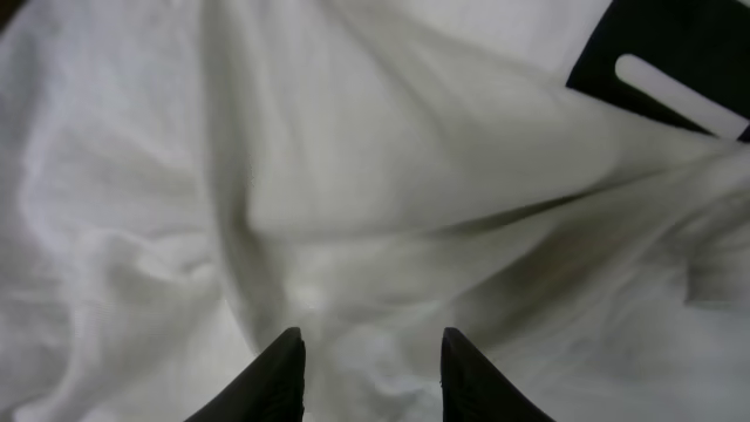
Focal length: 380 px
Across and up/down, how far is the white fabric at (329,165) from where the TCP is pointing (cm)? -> left: 1.3 / up: 3.4
